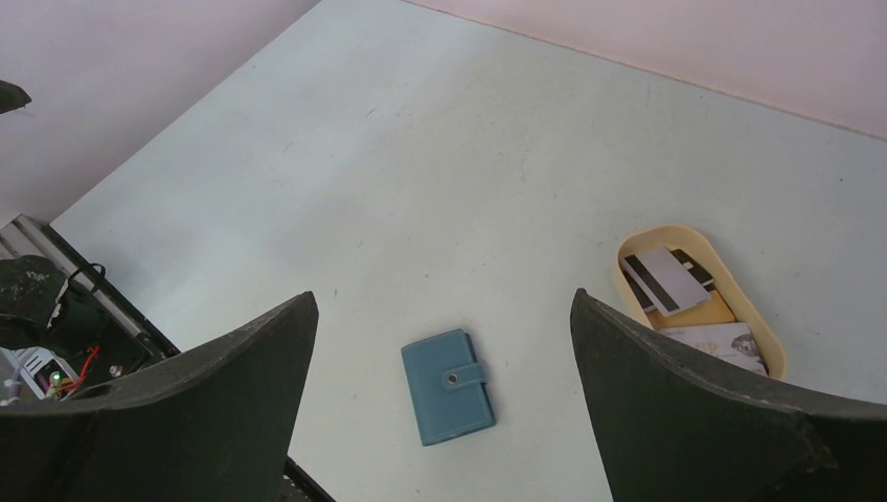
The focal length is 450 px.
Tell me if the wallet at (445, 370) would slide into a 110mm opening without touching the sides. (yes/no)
Yes.
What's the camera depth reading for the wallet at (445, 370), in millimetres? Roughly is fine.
It's 467mm away.
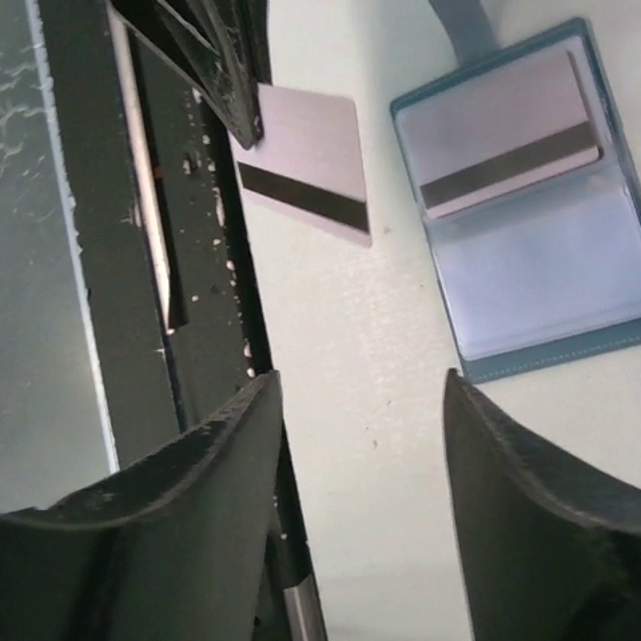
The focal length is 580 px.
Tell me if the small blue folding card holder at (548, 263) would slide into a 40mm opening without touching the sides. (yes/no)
No.
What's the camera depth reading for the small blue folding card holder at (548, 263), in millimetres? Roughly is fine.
It's 275mm away.
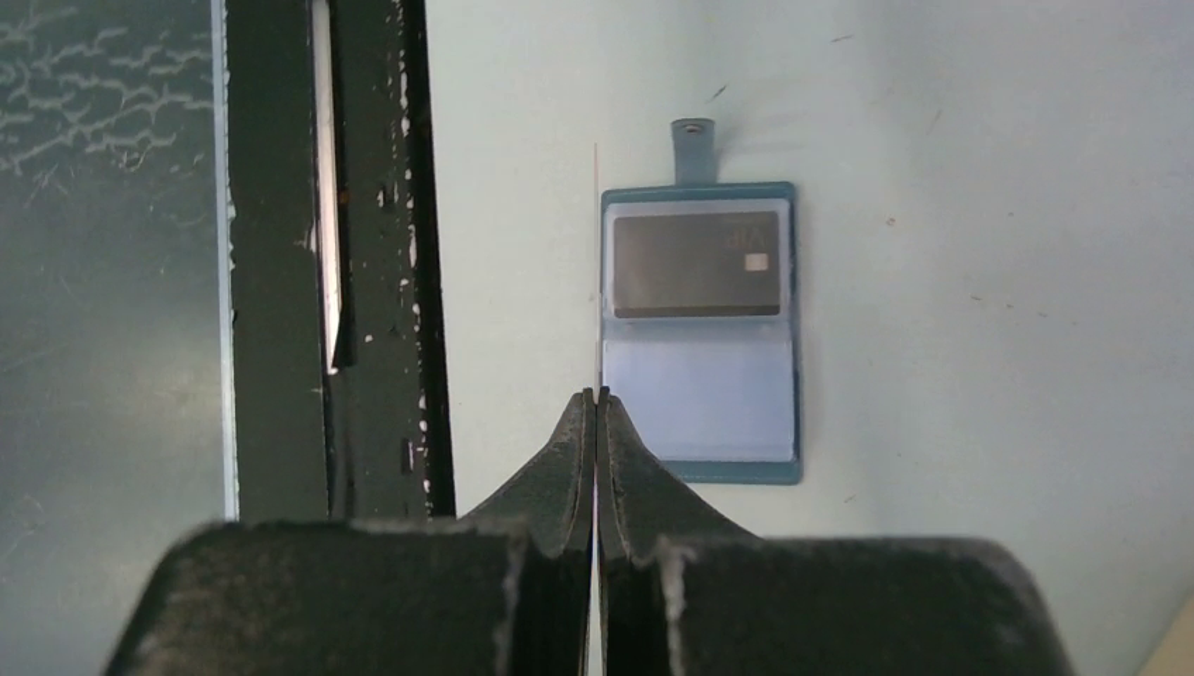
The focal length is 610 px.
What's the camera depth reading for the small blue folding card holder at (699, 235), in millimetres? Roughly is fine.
It's 317mm away.
